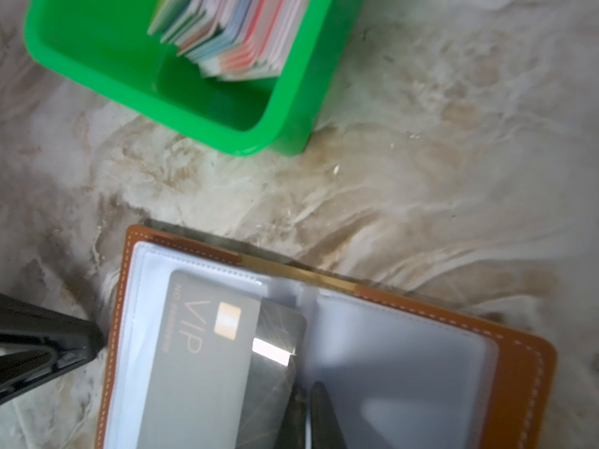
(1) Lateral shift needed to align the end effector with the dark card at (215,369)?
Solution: 34 mm to the left
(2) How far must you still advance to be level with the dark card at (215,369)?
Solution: 6 mm
